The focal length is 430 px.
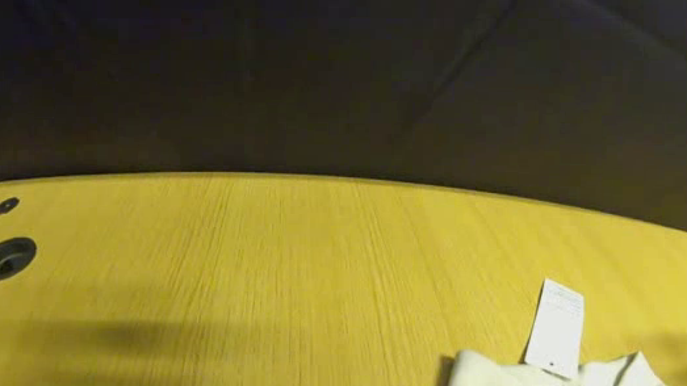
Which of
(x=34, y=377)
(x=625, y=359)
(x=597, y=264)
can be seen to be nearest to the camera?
(x=34, y=377)

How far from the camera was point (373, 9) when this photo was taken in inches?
10.96

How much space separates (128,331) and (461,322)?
21.4 centimetres

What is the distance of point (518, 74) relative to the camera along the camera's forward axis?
318 mm

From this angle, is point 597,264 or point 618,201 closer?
point 597,264

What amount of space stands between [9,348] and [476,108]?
0.40 metres

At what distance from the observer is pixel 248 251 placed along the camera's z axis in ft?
0.96

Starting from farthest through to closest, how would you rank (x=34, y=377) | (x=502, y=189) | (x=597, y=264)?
(x=502, y=189)
(x=597, y=264)
(x=34, y=377)

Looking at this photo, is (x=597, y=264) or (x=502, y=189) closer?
(x=597, y=264)

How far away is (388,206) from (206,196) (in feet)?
0.51

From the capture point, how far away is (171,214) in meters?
0.33

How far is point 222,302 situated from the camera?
0.25 m

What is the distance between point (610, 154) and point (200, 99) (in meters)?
0.39

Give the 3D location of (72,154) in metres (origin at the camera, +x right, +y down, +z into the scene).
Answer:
(-0.247, -0.059, 0.341)

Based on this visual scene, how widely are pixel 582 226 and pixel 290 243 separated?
1.009 feet

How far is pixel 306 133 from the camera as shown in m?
0.36

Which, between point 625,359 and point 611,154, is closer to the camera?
point 625,359

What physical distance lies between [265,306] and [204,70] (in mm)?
206

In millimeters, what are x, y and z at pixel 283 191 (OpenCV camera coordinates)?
(-53, -3, 371)

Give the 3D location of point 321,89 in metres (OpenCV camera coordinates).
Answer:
(-0.015, -0.094, 0.327)

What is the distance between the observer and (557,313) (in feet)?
0.90

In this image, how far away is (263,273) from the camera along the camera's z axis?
275 millimetres

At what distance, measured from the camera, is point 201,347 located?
213 mm
